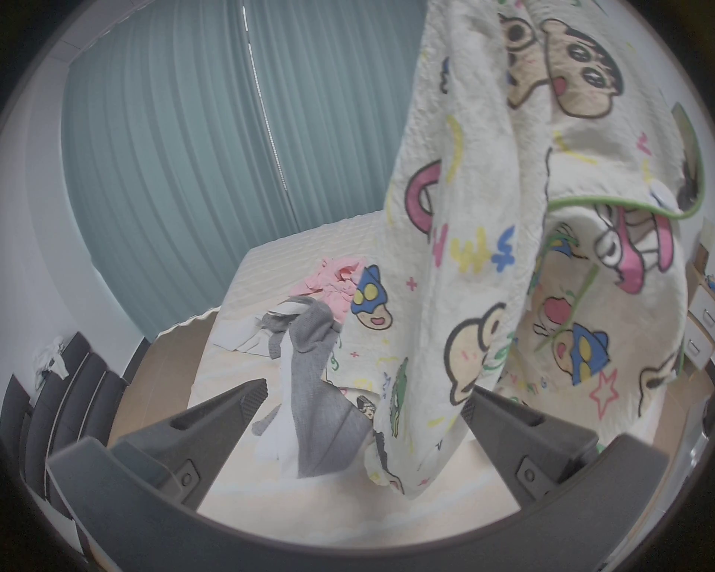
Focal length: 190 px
Of the spot at pixel <319, 414> and the spot at pixel <247, 198>, the one farther from the camera is the spot at pixel <247, 198>.
The distance from the camera to the spot at pixel <339, 235> is 894 millimetres.
Judging by eye, the spot at pixel <305, 219> is 1315 millimetres from the camera.
For the spot at pixel <208, 268> versus the spot at pixel <272, 152>, closer to the camera is the spot at pixel <272, 152>.
